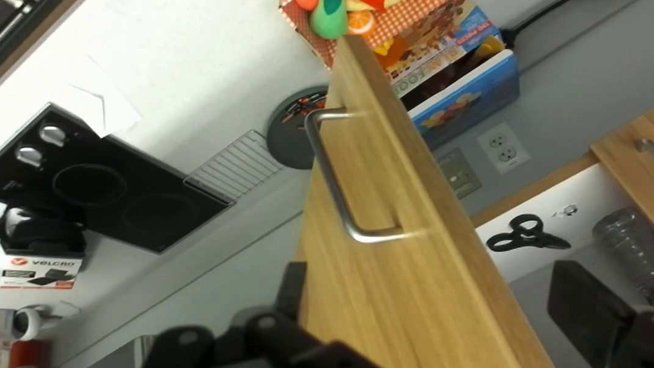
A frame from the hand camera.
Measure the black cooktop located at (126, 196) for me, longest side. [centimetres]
48.3
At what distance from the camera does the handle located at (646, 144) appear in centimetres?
46.5
